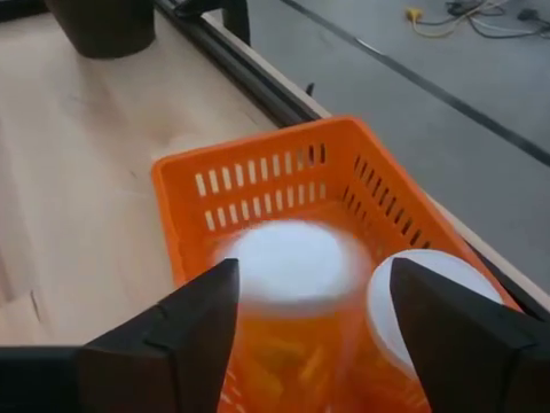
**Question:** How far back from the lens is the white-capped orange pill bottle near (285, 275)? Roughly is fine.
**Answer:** 5 in.

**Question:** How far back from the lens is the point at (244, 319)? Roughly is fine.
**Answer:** 5 in.

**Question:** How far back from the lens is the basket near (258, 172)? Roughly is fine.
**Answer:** 8 in.

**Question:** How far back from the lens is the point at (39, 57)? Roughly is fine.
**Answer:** 14 in.

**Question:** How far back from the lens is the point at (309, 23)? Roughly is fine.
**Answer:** 91 in.

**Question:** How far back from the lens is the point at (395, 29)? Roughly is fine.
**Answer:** 89 in.

